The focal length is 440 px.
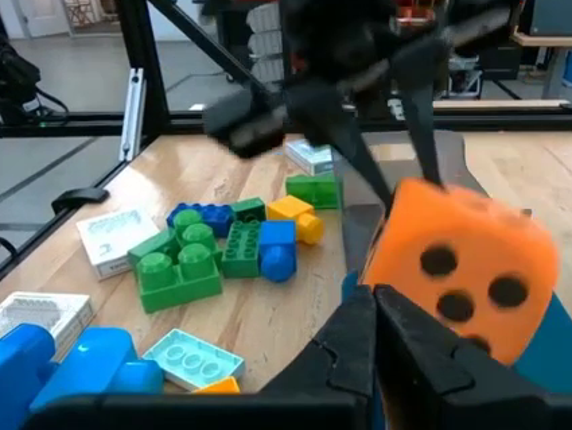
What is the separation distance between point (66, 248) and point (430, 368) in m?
0.459

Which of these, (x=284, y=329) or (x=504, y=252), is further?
(x=284, y=329)

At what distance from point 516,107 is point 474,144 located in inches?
7.12

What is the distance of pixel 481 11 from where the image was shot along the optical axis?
22.3 cm

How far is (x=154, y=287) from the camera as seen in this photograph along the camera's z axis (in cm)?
35.6

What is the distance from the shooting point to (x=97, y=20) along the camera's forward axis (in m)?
5.574

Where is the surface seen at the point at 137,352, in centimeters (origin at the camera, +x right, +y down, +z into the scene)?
(-10.6, 9.9, 32.1)

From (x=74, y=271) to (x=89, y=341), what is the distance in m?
0.147

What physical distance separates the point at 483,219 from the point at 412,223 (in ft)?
0.099

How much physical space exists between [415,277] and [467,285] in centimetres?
2.3

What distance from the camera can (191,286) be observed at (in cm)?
36.1

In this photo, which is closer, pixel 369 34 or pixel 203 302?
pixel 369 34

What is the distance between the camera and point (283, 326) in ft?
1.085

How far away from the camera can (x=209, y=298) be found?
1.205 ft

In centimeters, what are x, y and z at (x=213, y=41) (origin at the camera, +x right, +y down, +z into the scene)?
(-10.7, -26.0, 67.2)

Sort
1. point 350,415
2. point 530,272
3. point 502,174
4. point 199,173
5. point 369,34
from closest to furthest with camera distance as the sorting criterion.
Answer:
point 350,415 → point 530,272 → point 369,34 → point 502,174 → point 199,173

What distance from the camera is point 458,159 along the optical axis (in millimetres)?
430

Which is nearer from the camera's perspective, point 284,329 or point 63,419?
point 63,419

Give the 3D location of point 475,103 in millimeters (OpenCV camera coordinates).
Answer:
(344, -203, 762)

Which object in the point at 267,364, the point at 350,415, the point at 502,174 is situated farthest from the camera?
the point at 502,174

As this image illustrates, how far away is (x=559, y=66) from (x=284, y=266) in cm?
254.7

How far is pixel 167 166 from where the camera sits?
0.627 meters

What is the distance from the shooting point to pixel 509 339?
0.177 meters
